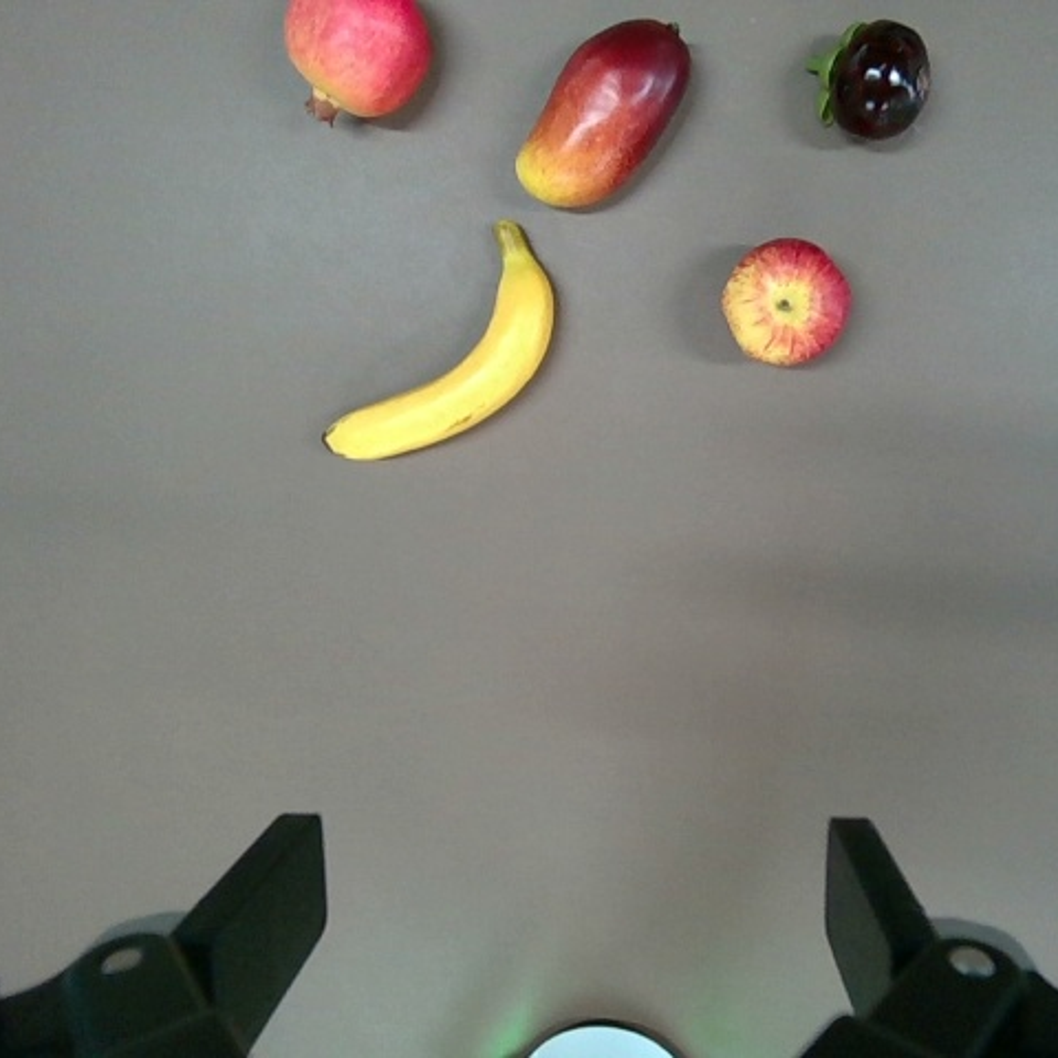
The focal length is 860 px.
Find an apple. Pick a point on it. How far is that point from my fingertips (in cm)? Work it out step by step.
Where the fingertips would meet: at (575, 861), depth ≈ 16.4 cm
Apple: at (785, 298), depth ≈ 49.6 cm
Ahead = object depth − fingertip depth = 49.6 − 16.4 = 33.2 cm
Right of the fingertips ≈ 10.2 cm
Down from the fingertips ≈ -20.2 cm
Straight-line distance = √(ahead² + right² + down²) = √(33.2² + 10.2² + (-20.2)²) = 40.2 cm
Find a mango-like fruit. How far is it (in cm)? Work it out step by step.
Pixel: (618, 89)
Opposite edges: (556, 86), (657, 138)
Size in pixels = √((657 − 556)² + (138 − 86)²) = 114 px
Actual size ≈ 6.5 cm
Depth = focal length × actual size ÷ size in pixels = 860 × 6.5 ÷ 114 = 49.0 cm
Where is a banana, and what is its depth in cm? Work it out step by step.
Pixel: (413, 419)
Opposite edges: (385, 457), (541, 266)
Size in pixels = √((541 − 385)² + (457 − 266)²) = 247 px
Actual size ≈ 16.0 cm
Depth = focal length × actual size ÷ size in pixels = 860 × 16.0 ÷ 247 = 55.7 cm
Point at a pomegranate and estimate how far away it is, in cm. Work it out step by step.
Pixel: (364, 54)
Opposite edges: (294, 61), (430, 61)
Size in pixels = 430 − 294 = 136 px
Actual size ≈ 7.7 cm
Depth = focal length × actual size ÷ size in pixels = 860 × 7.7 ÷ 136 = 48.7 cm
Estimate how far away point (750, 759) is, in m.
0.64
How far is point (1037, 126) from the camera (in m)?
0.52
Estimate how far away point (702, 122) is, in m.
0.53
